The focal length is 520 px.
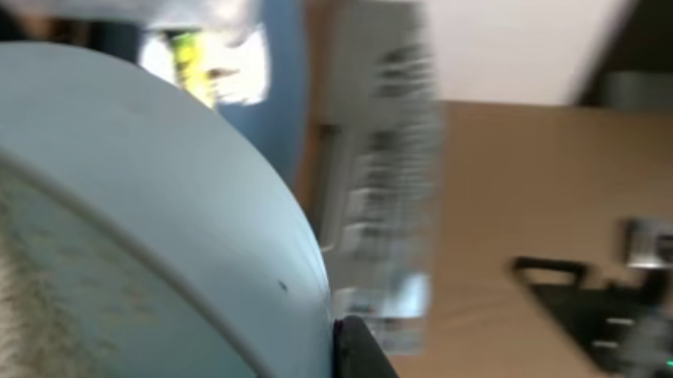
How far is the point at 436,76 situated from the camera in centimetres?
106.2

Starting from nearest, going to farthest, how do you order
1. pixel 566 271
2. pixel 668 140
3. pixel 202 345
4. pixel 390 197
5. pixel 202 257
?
1. pixel 202 257
2. pixel 202 345
3. pixel 566 271
4. pixel 390 197
5. pixel 668 140

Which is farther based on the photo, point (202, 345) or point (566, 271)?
point (566, 271)

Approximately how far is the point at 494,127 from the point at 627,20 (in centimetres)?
40.2

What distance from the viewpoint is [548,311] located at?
1.418ft

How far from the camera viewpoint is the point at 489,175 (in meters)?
1.126

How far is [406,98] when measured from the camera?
0.601 m

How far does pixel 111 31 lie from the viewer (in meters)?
0.217

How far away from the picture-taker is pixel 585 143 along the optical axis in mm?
1079

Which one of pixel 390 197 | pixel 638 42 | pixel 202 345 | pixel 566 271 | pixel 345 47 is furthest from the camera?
pixel 638 42

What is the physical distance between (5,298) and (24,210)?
0.023m

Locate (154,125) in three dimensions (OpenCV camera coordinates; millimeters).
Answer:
(-27, -9, 75)

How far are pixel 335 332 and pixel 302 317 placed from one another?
0.050 feet

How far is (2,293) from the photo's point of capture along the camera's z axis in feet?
0.373

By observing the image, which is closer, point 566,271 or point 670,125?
point 566,271

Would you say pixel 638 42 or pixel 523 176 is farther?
pixel 523 176

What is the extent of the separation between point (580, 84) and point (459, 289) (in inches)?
18.70

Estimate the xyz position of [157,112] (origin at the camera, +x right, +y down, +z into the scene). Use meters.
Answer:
(-0.028, -0.012, 0.079)

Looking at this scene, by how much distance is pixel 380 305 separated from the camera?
1.873ft

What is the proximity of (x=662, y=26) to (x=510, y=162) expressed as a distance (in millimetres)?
410

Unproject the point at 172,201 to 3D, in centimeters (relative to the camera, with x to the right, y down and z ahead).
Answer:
(-2.0, 0.1, 6.4)

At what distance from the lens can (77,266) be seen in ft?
0.376

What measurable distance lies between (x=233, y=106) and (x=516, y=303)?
84.7 cm
